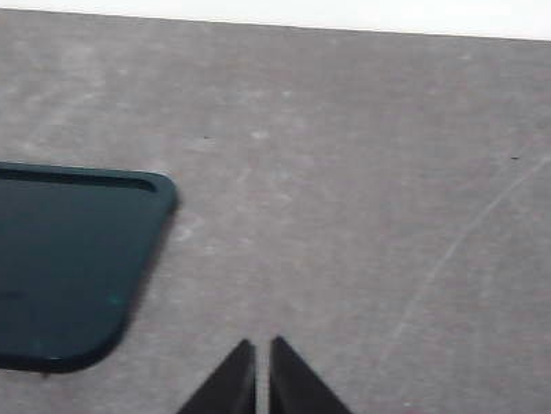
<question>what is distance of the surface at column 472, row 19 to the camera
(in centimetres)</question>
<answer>Approx. 67.6 centimetres</answer>
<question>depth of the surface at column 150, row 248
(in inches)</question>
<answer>Approx. 13.2 inches</answer>
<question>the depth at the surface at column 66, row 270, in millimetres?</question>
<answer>Approx. 318 millimetres</answer>
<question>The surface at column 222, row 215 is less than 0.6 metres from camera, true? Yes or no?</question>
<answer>Yes</answer>
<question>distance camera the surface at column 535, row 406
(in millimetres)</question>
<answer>Approx. 263 millimetres</answer>
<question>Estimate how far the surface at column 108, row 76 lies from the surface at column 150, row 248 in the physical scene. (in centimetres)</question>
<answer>Approx. 27.3 centimetres</answer>
